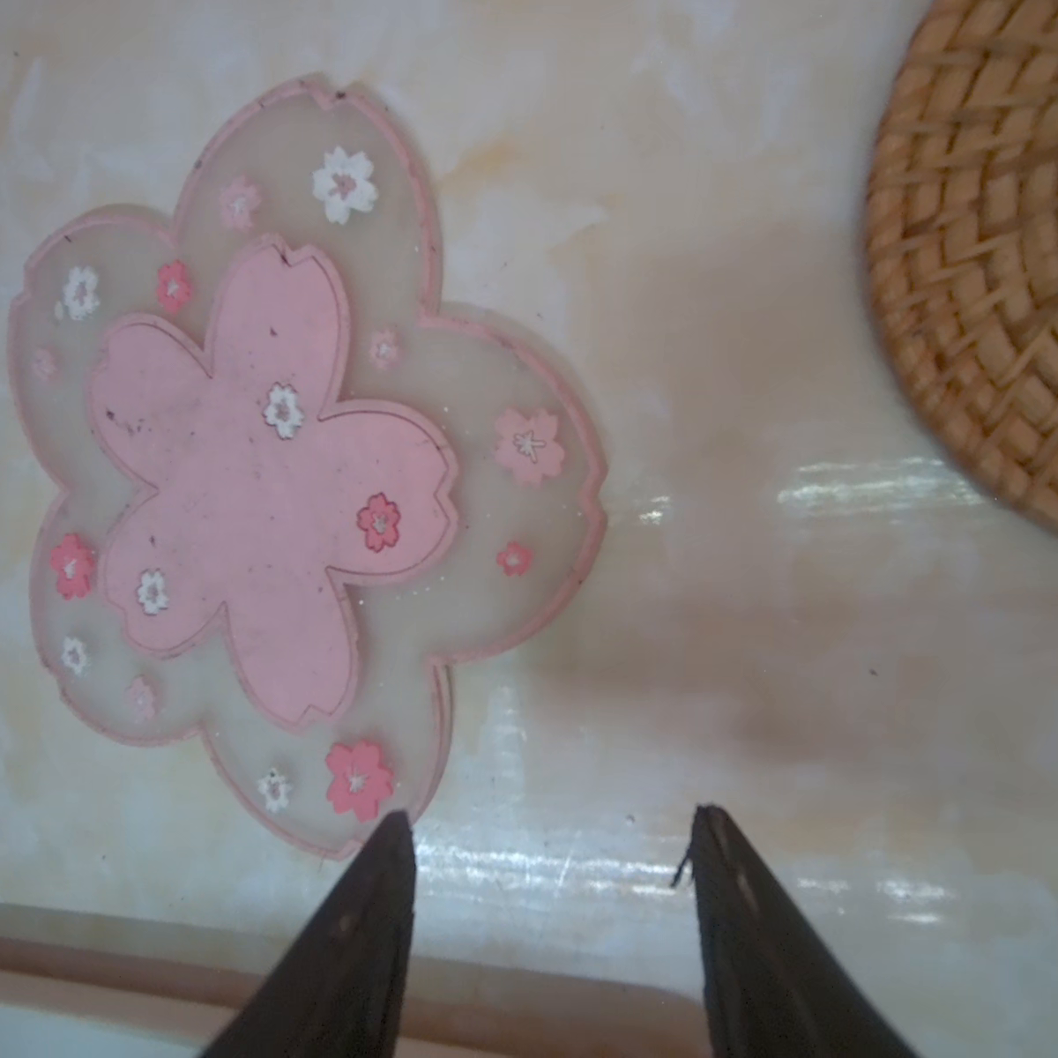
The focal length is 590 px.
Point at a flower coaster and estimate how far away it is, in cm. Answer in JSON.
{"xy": [323, 465], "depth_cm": 12.9}
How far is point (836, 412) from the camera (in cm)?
10.2
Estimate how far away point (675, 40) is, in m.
0.103
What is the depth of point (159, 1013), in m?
0.150
